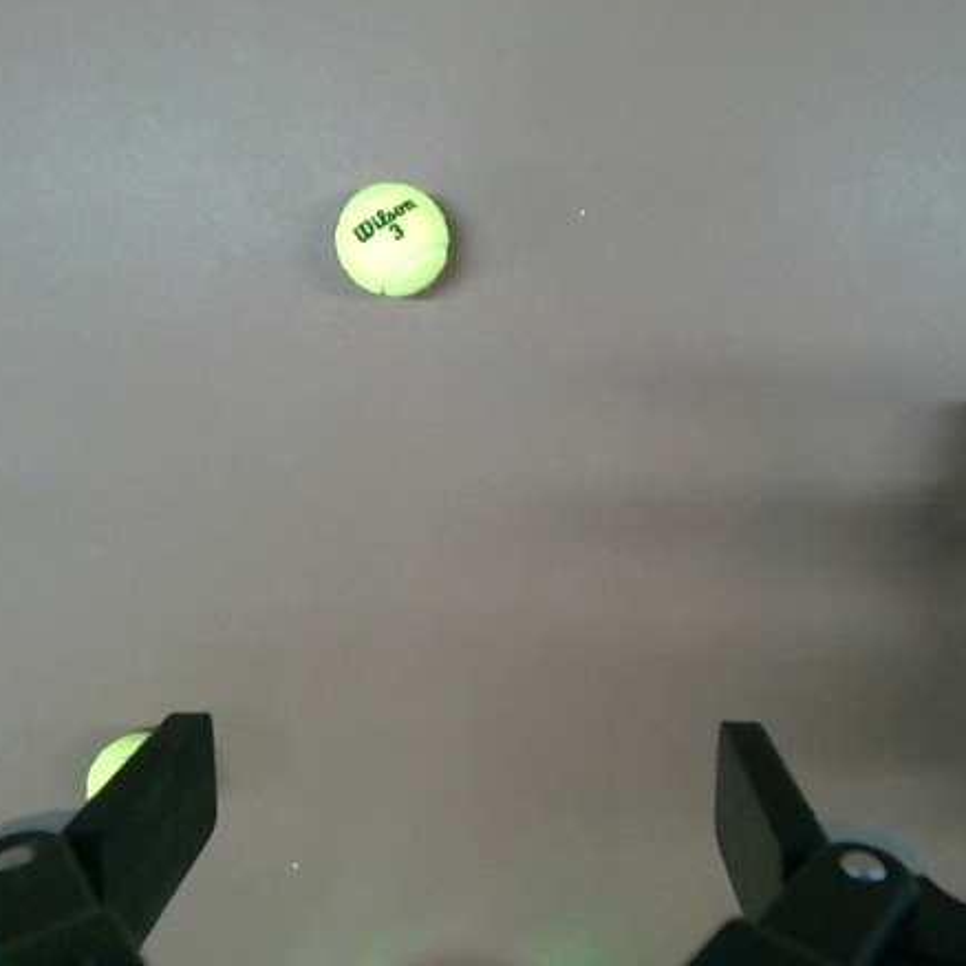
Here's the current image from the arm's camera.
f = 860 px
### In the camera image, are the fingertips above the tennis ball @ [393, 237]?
No.

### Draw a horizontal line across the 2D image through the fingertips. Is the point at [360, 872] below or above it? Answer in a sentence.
The point at [360, 872] appears below the fingertips in the 2D image.

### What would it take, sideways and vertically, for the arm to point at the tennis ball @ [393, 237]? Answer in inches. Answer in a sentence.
For the TCP to aim directly at the tennis ball @ [393, 237], the required in-plane correction is 2.6 inches to the left and 6.1 inches up.

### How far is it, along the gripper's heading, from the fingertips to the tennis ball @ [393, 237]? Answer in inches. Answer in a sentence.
To be level with the tennis ball @ [393, 237], the gripper must still advance 13.9 inches.

